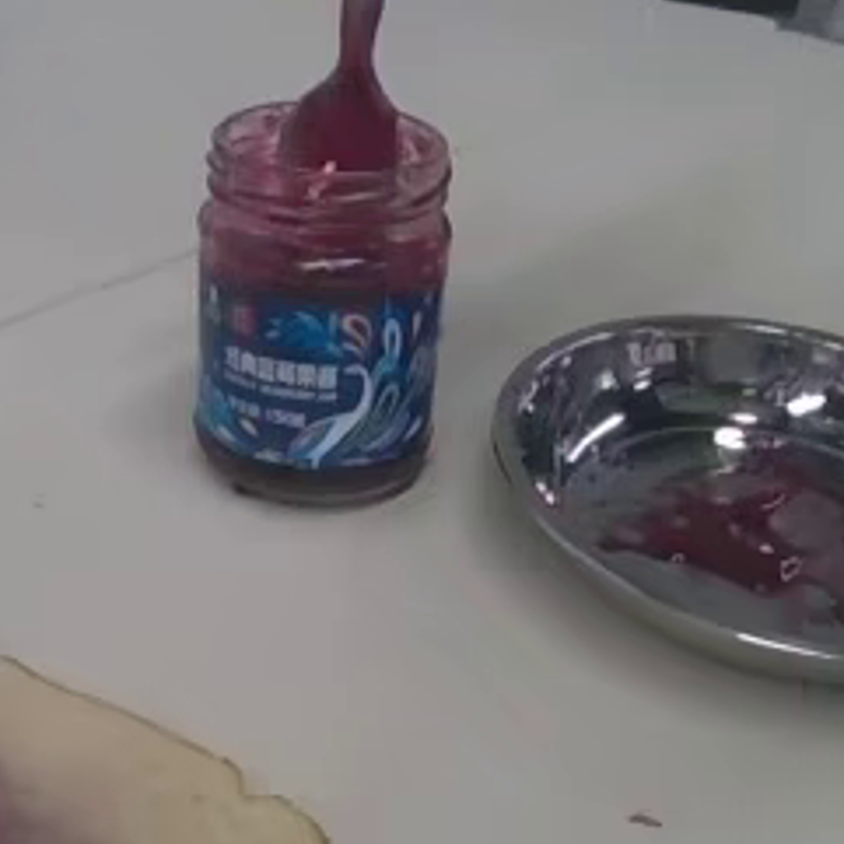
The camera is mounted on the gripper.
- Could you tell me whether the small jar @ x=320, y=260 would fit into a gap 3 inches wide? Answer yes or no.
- yes
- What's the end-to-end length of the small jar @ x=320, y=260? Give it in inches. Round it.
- 3 inches
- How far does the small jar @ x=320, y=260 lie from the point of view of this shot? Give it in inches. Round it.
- 12 inches
